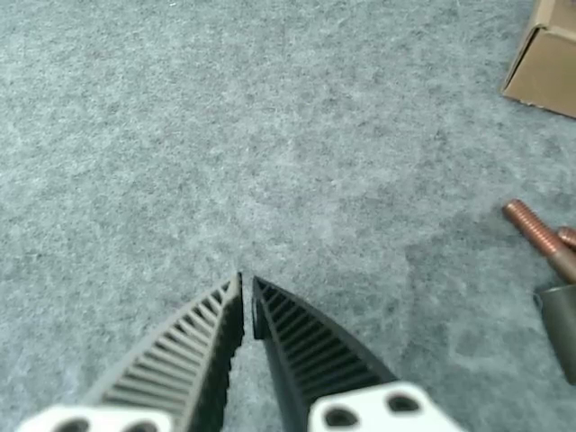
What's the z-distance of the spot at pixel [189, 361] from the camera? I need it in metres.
0.086

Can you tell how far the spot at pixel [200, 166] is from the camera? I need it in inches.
7.8

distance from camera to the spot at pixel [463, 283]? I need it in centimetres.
16.6

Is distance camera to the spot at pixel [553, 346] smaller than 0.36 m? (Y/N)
Y

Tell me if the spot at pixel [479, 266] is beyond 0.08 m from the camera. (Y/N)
Y

